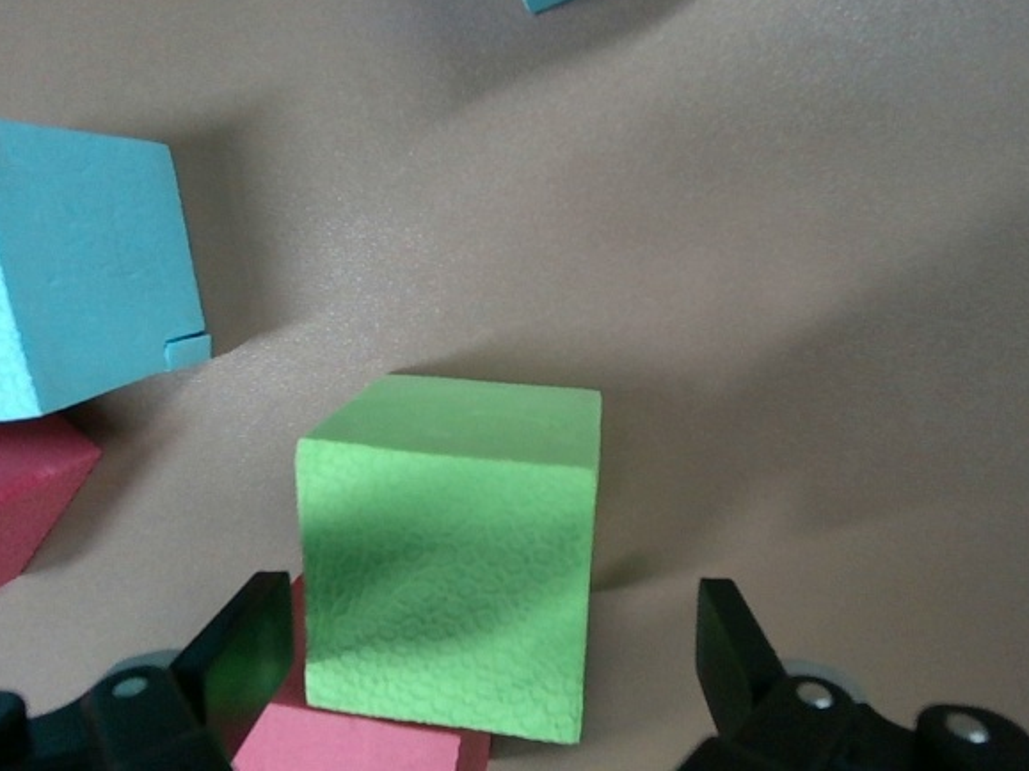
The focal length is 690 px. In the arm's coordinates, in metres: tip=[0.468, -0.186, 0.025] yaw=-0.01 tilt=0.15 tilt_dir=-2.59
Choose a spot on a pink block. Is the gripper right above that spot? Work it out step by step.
Pink block: at (25, 468)
Where the gripper would land: (495, 612)
Error right in the picture ≈ -0.130 m
Error up in the picture ≈ 0.029 m
Picture right, in the arm's axes = (cos(yaw), sin(yaw)) = (cos(-0.01), sin(-0.01)) = (1.000, -0.010)
Picture up, in the arm's axes = (-sin(yaw), cos(yaw)) = (0.010, 1.000)
Move = error right · picture right + error up · picture up = -0.130 · (1.000, -0.010) + 0.029 · (0.010, 1.000) = (-0.130, 0.030) m
New position = tip + move = (0.468, -0.186) + (-0.130, 0.030) = (0.338, -0.156) m
Length of the move = √((-0.130)² + 0.030²) = 0.133 m
Lined up (within 0.02 m)? 0.133 ≥ 0.02, so no
